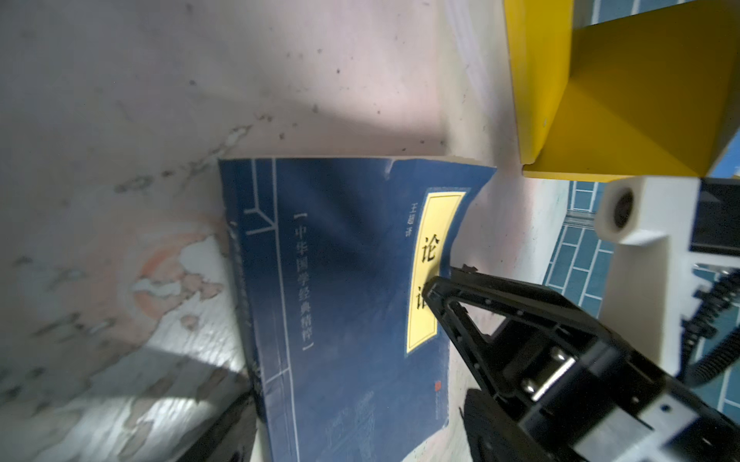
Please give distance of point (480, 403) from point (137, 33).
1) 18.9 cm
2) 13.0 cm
2
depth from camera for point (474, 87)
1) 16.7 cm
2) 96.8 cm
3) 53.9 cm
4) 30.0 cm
1
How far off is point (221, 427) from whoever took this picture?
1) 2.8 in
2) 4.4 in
1
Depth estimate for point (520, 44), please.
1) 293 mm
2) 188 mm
2
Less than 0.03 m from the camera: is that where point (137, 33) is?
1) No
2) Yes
1
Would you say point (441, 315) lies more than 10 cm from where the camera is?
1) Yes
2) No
1
